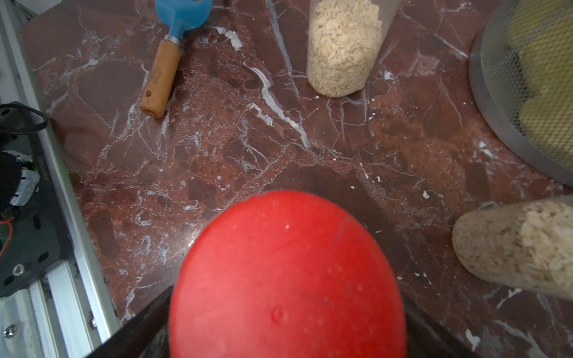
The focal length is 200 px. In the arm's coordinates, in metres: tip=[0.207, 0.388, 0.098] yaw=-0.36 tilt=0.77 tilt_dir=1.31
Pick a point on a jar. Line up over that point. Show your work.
Jar: pixel (512, 242)
Going straight down, the gripper lands at: (281, 295)
Error right in the picture: about 0.139 m
Error up in the picture: about 0.025 m
Picture right, in the arm's axes = (cos(yaw), sin(yaw)) = (cos(-0.36), sin(-0.36)) = (0.936, -0.352)
Picture up, in the arm's axes = (-sin(yaw), cos(yaw)) = (0.352, 0.936)
Move = error right * picture right + error up * picture up = 0.139 * (0.936, -0.352) + 0.025 * (0.352, 0.936) = (0.139, -0.026) m
Target = tip + move = (0.207, 0.388) + (0.139, -0.026) = (0.346, 0.362) m
Length of the move = sqrt(0.139^2 + (-0.026)^2) = 0.141 m
Lined up already (within 0.02 m)? 0.141 >= 0.02, so no
